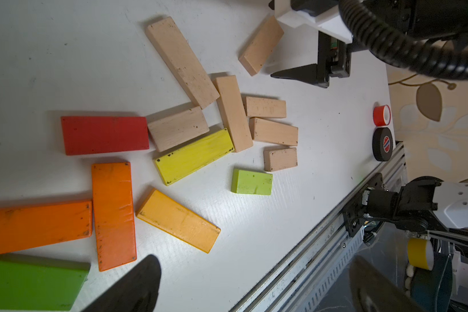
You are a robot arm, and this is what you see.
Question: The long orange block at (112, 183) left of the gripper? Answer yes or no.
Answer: yes

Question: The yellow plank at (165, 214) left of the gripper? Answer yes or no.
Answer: yes

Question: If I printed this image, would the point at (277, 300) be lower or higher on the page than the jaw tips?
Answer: lower

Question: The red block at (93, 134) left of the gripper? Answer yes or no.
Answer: yes

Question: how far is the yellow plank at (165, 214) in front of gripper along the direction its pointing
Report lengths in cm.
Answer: about 8.8 centimetres

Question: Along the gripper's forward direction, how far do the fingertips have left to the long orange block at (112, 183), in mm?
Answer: about 79 millimetres

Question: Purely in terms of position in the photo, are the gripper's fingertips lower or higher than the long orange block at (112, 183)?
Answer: lower

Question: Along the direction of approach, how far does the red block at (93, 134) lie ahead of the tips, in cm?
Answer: about 9.0 centimetres

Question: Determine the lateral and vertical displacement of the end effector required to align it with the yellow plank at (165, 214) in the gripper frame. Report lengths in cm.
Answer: left 9.1 centimetres / down 4.9 centimetres

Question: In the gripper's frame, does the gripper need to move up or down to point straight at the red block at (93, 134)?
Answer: up

